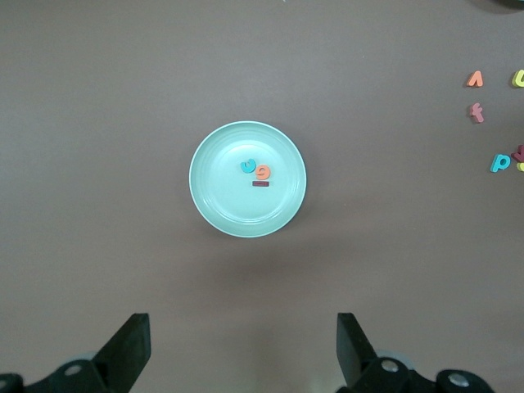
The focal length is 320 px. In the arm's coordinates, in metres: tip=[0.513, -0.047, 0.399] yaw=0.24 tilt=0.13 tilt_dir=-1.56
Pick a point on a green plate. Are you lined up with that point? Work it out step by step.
Green plate: pixel (220, 197)
Where the gripper would land: (265, 187)
Offset right in the image ≈ -0.078 m
Offset up in the image ≈ -0.016 m
Image right, in the arm's axes = (cos(yaw), sin(yaw)) = (cos(0.24), sin(0.24)) = (0.971, 0.238)
Image up, in the arm's axes = (-sin(yaw), cos(yaw)) = (-0.238, 0.971)
Move = offset right × image right + offset up × image up = -0.078 × (0.971, 0.238) + (-0.016) × (-0.238, 0.971) = (-0.072, -0.034) m
Goal = tip + move = (0.513, -0.047) + (-0.072, -0.034) = (0.441, -0.081) m
Distance to move = √((-0.072)² + (-0.034)²) = 0.080 m
Lined up (within 0.02 m)? 0.080 ≥ 0.02, so no
